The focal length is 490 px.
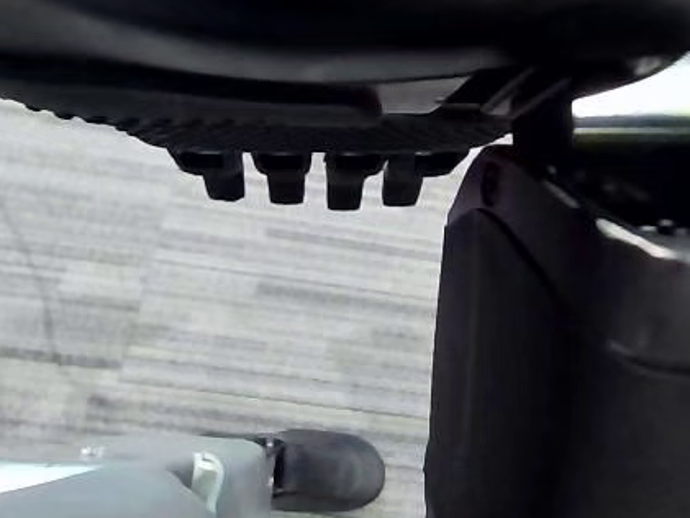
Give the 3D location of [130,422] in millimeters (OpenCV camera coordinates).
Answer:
(-225, 171, 508)

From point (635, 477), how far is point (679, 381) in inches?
0.83

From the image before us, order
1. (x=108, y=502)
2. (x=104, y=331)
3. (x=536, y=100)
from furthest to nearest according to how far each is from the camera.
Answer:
(x=104, y=331), (x=108, y=502), (x=536, y=100)

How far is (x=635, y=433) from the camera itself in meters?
0.096

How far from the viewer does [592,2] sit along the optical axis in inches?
3.04

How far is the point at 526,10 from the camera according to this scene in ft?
0.256

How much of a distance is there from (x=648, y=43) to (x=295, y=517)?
0.532 meters

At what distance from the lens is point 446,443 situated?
98 mm

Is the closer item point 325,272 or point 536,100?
point 536,100

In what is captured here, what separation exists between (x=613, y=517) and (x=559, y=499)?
0.034 feet

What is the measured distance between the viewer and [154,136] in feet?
0.386

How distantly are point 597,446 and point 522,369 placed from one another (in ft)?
0.066

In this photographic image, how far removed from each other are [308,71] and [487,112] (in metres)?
0.041

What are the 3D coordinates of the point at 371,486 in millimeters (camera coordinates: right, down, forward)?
(26, 232, 514)

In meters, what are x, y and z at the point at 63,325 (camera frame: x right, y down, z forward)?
(-0.311, 0.074, 0.525)

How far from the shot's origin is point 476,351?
3.54 inches

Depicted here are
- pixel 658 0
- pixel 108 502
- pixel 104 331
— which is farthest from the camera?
pixel 104 331

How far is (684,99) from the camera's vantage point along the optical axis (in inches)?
3.56

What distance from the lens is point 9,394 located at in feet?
1.630

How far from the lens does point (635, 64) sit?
3.48 inches

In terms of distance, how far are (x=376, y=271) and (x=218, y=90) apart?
0.520 m

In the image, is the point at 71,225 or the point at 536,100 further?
the point at 71,225

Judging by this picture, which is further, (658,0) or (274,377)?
(274,377)
